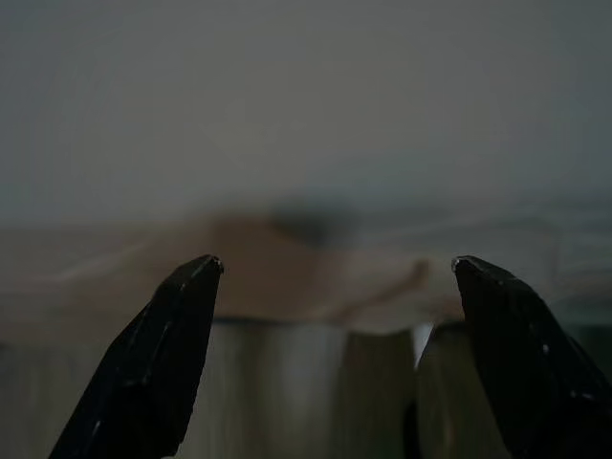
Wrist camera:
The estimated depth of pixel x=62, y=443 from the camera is 6.0 centimeters.
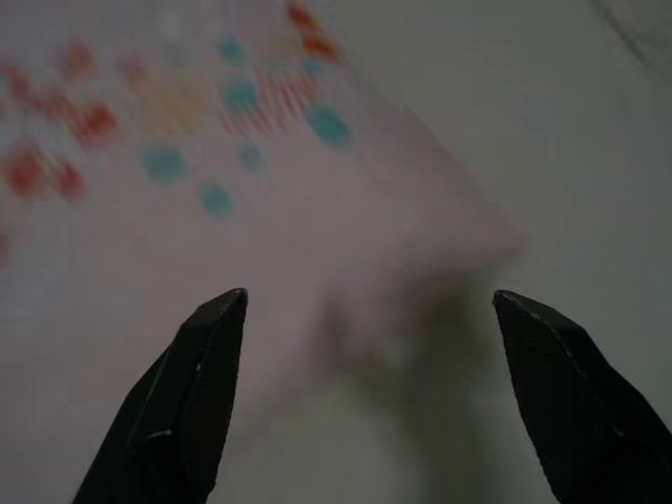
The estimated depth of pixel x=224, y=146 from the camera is 25.7 centimeters.
